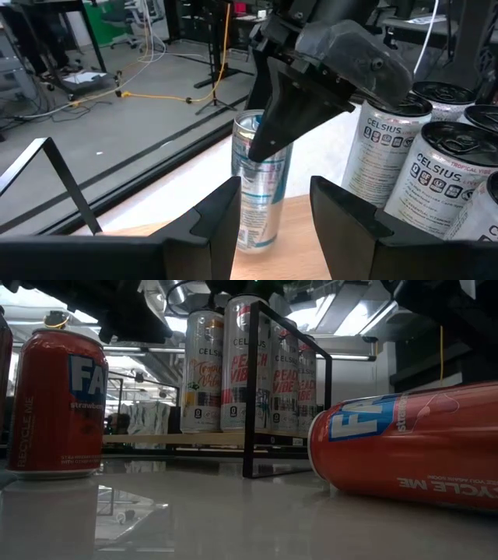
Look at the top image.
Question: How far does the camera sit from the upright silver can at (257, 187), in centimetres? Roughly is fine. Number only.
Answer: 21

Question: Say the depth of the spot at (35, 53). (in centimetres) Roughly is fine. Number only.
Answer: 274

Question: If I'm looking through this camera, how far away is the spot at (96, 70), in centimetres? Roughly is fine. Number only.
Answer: 301

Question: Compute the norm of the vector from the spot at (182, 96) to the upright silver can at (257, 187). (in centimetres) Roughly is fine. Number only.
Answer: 262

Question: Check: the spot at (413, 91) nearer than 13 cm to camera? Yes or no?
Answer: no

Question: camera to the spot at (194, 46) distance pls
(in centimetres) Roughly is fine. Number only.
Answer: 412

